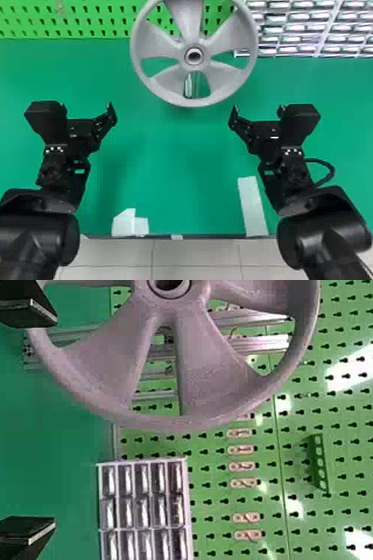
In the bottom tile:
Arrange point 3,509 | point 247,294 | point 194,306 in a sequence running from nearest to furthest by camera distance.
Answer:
point 194,306, point 247,294, point 3,509

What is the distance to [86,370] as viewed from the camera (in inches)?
9.46

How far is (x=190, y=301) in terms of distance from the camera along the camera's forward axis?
0.766 feet

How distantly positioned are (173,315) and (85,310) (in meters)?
0.52

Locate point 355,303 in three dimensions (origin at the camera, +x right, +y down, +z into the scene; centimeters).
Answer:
(53.1, -36.4, 79.8)

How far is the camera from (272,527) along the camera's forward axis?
73.7 cm

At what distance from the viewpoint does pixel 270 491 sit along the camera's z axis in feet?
2.45

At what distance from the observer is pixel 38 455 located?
411 mm

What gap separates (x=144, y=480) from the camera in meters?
0.61

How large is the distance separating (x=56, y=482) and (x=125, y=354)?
334 millimetres

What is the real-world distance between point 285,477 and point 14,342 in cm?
72.9

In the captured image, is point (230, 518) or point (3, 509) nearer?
point (3, 509)

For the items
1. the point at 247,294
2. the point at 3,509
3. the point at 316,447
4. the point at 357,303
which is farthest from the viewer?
the point at 357,303

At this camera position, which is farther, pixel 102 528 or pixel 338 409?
pixel 338 409

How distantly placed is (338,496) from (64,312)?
865 millimetres

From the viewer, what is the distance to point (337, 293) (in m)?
0.80

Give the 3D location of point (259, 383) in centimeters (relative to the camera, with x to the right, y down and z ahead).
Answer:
(6.9, -3.5, 24.0)

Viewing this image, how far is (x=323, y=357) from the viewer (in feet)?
2.57

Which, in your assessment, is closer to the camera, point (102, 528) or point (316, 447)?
point (102, 528)

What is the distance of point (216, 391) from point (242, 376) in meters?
0.03

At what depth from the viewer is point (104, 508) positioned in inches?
23.58

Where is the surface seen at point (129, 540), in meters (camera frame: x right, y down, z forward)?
(-0.137, 0.291, 0.598)

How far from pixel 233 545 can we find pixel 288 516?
18.2cm
